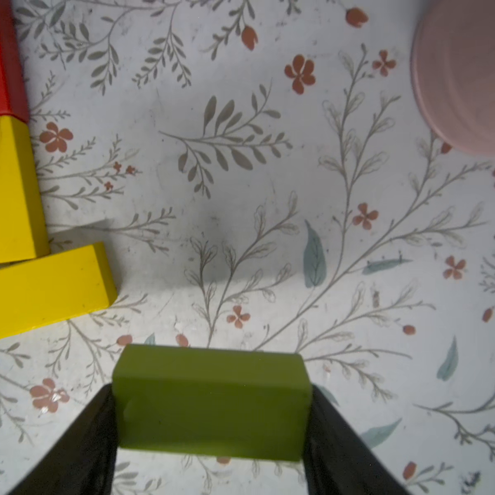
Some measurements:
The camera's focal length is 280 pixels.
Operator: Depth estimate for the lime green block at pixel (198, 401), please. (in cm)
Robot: 7.9
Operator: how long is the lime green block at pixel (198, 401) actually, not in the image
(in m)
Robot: 0.056
